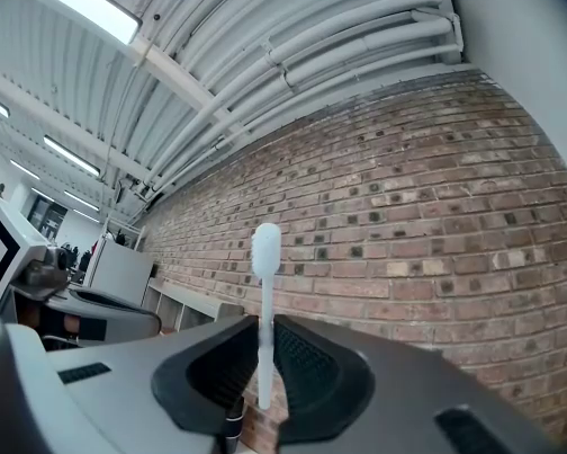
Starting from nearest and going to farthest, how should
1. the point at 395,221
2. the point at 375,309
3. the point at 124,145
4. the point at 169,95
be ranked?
the point at 375,309 < the point at 395,221 < the point at 169,95 < the point at 124,145

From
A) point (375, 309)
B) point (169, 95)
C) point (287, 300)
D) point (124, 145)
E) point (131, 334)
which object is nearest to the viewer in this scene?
point (131, 334)

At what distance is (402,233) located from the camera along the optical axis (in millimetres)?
476

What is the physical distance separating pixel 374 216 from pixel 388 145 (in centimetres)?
33.7

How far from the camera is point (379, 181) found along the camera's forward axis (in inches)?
23.12

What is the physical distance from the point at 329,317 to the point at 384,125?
832 mm

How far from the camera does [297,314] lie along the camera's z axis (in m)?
0.533

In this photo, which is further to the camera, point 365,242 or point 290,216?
point 290,216

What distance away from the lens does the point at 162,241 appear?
1.570 metres

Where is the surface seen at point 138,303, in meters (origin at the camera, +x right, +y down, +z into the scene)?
(-1.261, 0.672, 1.114)

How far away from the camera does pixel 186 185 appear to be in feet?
6.223

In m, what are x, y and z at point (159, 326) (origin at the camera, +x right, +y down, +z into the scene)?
(-0.121, 0.098, 0.127)

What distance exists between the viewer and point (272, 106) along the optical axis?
1031 mm

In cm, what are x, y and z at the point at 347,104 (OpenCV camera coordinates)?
(39.3, -73.3, 89.1)

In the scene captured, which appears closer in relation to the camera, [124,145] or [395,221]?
[395,221]

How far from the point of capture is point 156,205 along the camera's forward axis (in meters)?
2.522

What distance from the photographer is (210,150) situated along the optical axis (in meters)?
1.367

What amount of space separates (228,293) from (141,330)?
0.684 m

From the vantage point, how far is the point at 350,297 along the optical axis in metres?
0.478

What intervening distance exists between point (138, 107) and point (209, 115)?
3.765 feet

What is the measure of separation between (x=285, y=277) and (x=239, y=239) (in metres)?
0.364

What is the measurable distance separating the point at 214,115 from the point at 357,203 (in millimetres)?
1331

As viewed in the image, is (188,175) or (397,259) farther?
(188,175)
